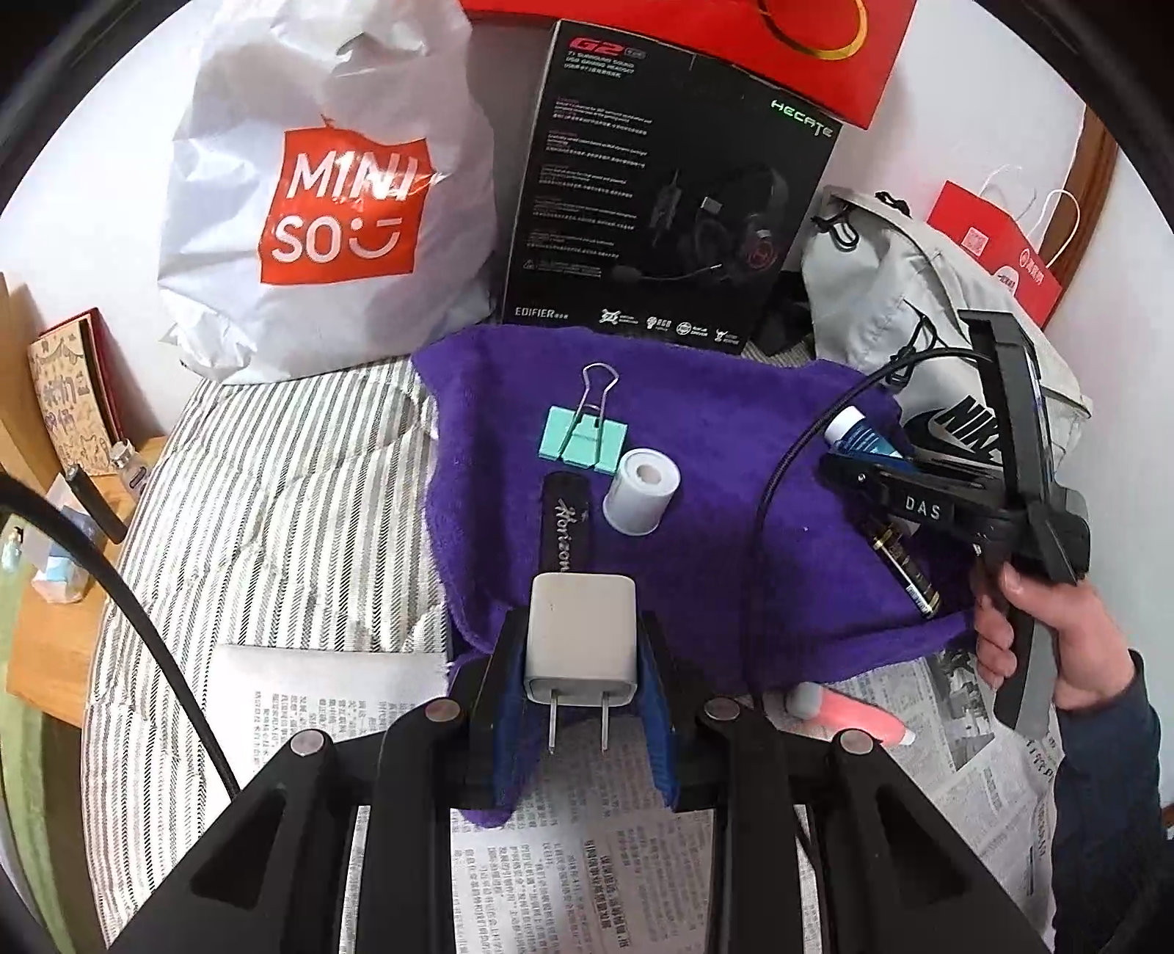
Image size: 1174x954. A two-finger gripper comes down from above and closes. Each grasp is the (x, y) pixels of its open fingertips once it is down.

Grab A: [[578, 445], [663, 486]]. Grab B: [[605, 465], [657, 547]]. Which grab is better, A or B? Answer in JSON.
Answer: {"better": "B", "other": "blocked"}

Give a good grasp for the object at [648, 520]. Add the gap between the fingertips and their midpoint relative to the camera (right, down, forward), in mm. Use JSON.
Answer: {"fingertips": [[590, 480], [681, 524]], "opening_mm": 50, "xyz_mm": [28, -3, 221]}

